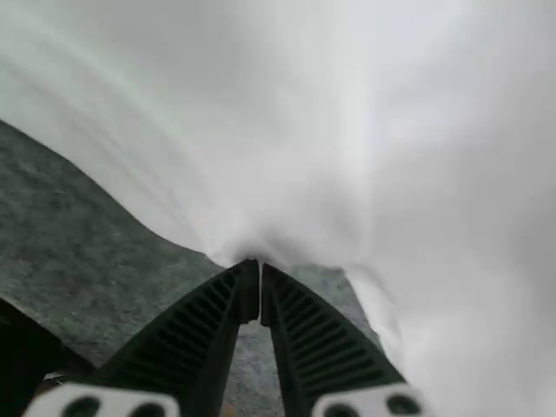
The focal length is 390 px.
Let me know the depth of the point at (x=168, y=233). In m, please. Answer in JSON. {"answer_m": 0.143}
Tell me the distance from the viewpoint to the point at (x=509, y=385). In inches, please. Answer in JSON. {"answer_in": 7.3}
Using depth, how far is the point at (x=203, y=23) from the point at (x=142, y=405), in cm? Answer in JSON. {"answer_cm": 8.7}
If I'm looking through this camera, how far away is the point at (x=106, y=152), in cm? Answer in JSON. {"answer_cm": 12.5}
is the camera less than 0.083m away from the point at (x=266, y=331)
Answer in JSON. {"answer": false}
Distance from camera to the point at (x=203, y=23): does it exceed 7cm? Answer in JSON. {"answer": true}
